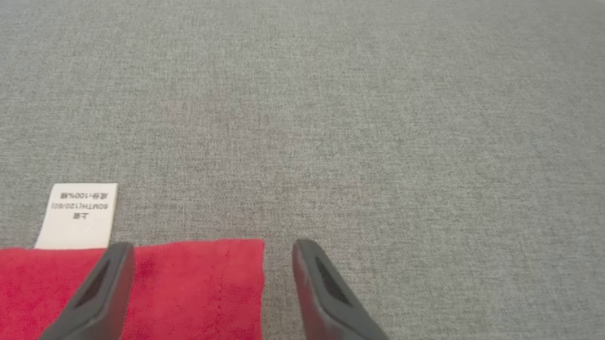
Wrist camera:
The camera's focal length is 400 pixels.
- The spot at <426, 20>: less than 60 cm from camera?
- yep
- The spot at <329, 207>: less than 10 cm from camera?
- nope
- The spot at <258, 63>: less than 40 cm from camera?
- yep
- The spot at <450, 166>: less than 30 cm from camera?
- yep
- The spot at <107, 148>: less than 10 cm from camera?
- nope
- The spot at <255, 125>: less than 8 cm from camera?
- nope
